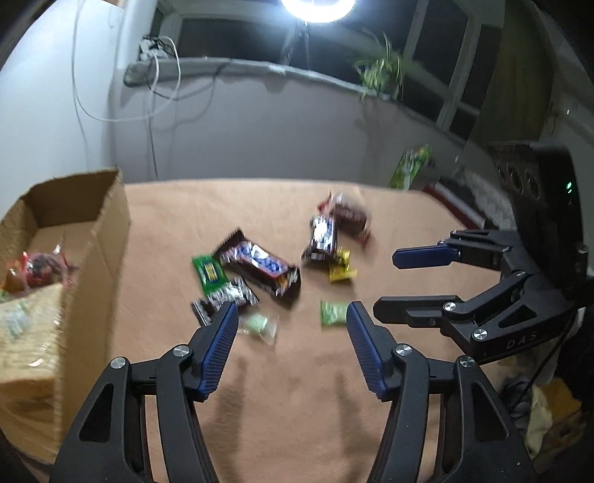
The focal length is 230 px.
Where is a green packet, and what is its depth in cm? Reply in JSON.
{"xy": [211, 274], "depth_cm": 18.9}
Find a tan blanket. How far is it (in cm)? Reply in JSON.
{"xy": [293, 411], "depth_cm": 12.3}
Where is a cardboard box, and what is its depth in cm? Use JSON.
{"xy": [97, 245], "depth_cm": 11.9}
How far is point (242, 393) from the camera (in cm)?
12.6
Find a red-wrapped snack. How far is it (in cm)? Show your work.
Position in the image: (351, 217)
Edges: (324, 200), (369, 229)
Apparent span = sqrt((369 - 324)**2 + (229 - 200)**2) = 54 px
Actual span ~ 6.9 cm
Distance = focal length * actual span / apparent span = 230 * 6.9 / 54 = 29.4 cm
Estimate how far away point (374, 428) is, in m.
0.12
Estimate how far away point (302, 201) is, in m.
0.32
